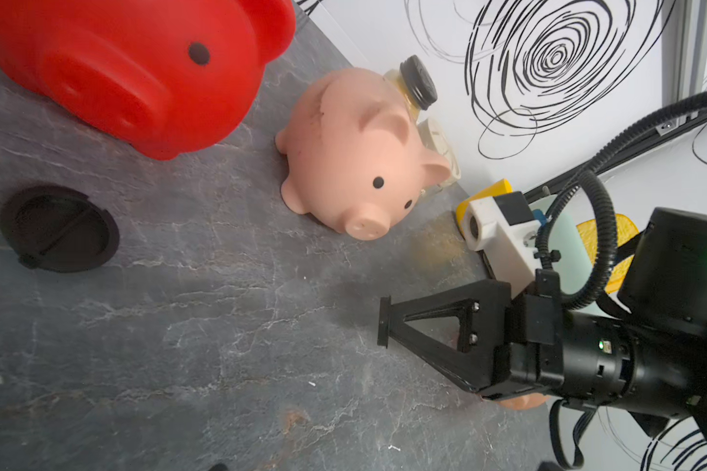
depth to the pale pink piggy bank (inches) = 8.2
the pale pink piggy bank width, estimated (inches) = 4.3
